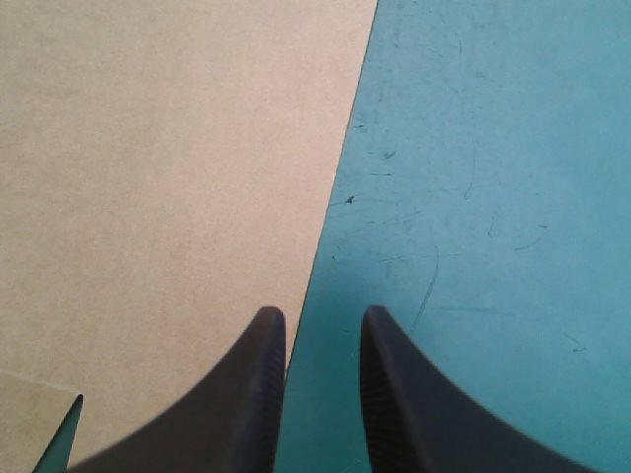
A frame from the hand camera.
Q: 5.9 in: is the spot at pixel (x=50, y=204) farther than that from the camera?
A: yes
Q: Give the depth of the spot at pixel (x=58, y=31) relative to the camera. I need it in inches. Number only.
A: 11.1
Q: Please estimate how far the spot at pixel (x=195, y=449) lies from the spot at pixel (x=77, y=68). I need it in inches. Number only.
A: 10.7
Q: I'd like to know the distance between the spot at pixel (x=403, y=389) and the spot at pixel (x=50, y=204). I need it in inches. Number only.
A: 9.8
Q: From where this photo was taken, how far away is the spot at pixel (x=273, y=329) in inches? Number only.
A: 4.1
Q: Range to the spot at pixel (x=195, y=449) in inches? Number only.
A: 2.5
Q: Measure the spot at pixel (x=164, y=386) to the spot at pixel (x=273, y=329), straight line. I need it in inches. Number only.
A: 7.1
